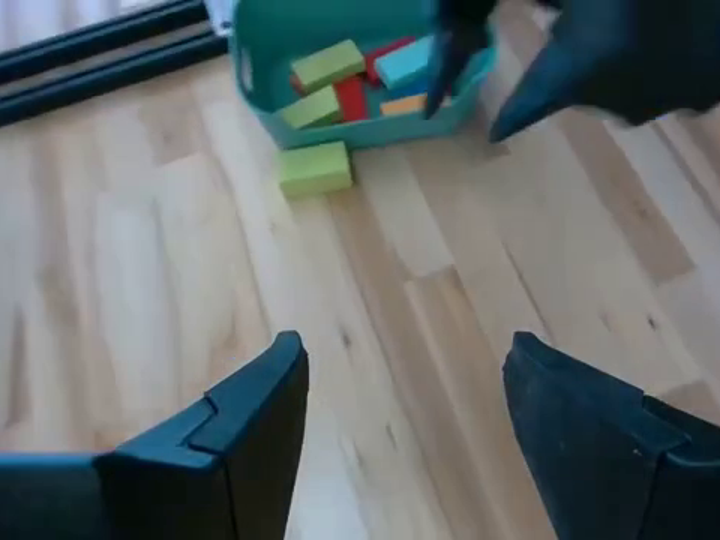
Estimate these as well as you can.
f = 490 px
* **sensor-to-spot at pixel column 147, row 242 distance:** 0.42 m
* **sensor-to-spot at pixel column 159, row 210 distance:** 0.43 m
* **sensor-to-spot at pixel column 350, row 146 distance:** 0.42 m
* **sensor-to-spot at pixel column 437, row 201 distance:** 0.42 m
